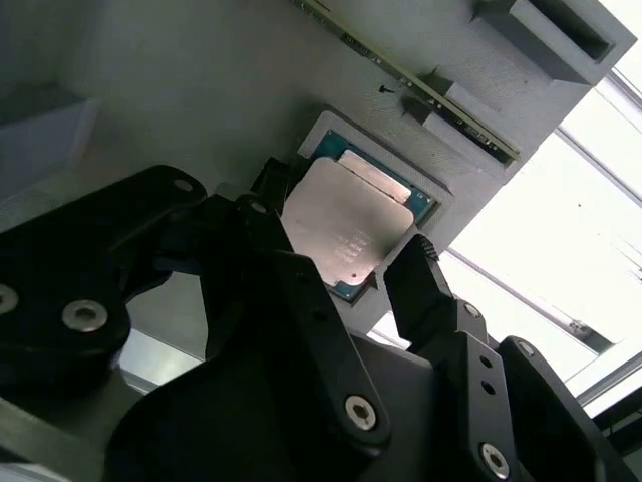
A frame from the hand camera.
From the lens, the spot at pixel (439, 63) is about 13.2 centimeters away.
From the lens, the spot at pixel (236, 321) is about 9.4 centimeters away.
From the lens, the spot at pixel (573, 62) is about 11.1 centimeters away.
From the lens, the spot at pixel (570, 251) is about 17.4 centimeters away.
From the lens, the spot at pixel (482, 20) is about 12.6 centimeters away.
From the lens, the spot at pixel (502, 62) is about 13.2 centimeters away.
